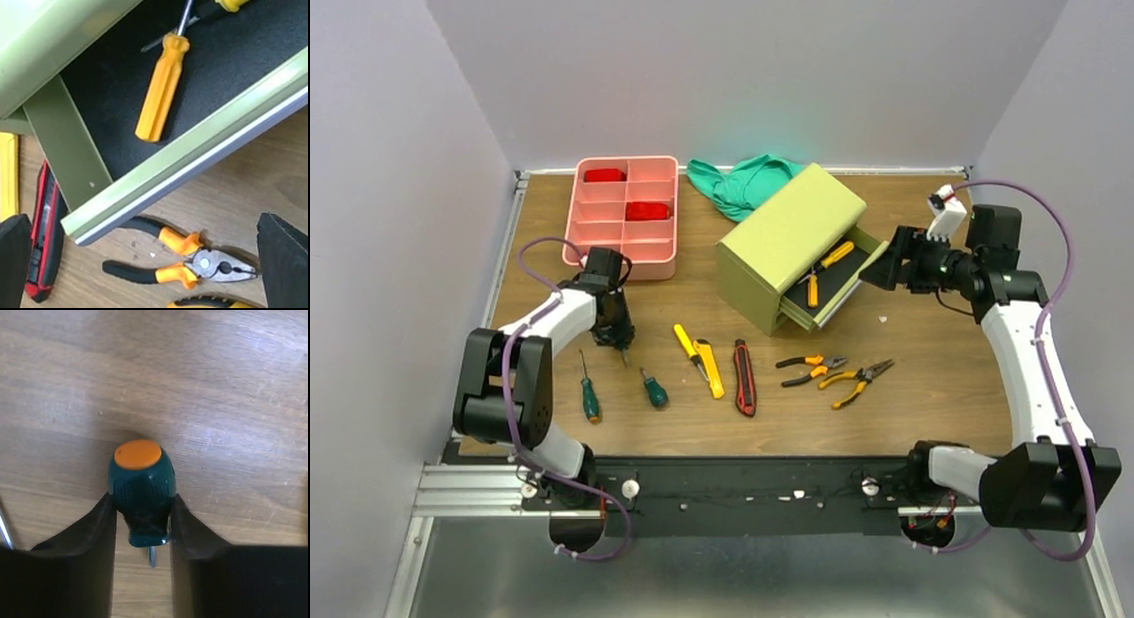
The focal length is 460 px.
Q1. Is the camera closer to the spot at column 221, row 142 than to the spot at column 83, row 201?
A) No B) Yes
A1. B

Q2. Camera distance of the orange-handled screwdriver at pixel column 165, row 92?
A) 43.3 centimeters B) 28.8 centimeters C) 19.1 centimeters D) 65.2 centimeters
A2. B

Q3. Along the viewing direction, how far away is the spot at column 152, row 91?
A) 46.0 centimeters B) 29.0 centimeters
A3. B

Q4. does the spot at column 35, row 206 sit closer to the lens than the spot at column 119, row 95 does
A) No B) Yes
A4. A

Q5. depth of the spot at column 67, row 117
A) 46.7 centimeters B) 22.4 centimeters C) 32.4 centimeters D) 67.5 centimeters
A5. C

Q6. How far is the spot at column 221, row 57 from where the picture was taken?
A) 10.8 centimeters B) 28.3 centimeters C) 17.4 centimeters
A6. B

